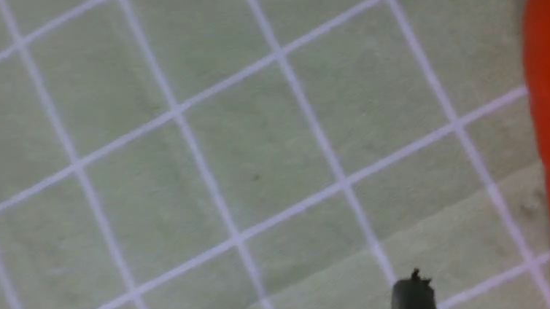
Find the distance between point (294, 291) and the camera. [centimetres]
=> 22.2 cm
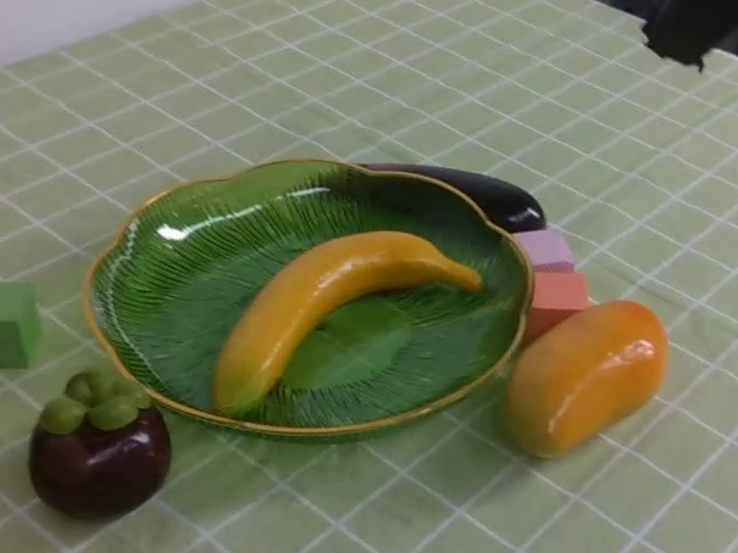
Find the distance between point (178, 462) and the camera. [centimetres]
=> 54.9 cm
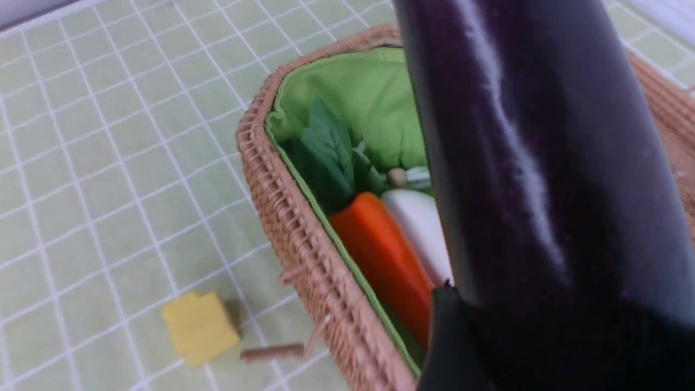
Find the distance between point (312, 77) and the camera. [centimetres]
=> 29.8 cm
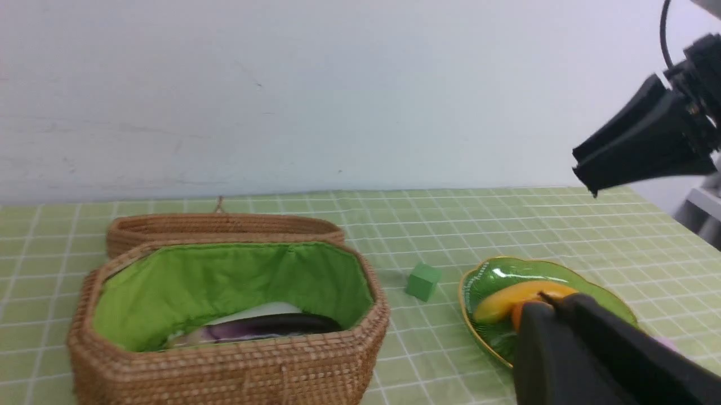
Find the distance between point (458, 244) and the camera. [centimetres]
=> 81.1 cm
